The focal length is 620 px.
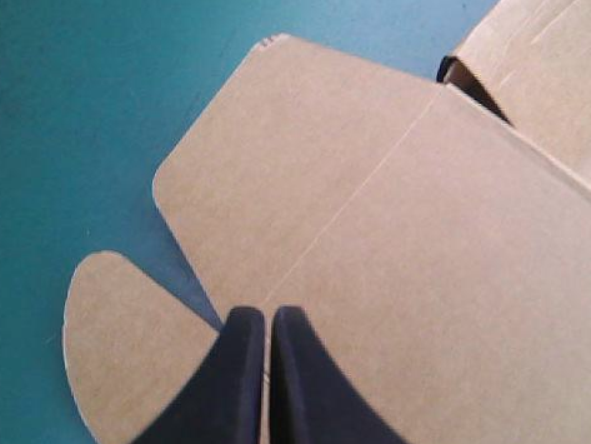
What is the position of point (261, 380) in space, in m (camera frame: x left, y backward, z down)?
(0.005, -0.099, 0.025)

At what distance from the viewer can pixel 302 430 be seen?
0.079m

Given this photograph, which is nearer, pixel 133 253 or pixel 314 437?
pixel 314 437

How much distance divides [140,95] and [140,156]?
4.6cm

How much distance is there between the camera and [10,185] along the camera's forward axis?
0.403 m

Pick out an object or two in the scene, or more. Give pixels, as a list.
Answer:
- box (411, 230)

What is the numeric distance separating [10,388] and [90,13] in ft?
0.857

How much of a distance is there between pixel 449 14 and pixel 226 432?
0.418m

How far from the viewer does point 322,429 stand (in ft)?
0.260

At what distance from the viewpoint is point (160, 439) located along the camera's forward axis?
0.075 meters

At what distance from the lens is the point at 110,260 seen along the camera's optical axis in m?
0.389

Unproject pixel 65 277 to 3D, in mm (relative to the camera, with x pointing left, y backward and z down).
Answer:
(146, -389, 35)

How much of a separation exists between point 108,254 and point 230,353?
312 mm

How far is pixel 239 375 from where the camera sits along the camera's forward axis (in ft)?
0.302

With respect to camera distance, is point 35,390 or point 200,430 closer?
point 200,430

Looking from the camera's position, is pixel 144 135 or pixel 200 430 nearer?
pixel 200 430

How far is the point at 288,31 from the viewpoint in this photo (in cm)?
43.4

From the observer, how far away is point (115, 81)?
0.424 meters
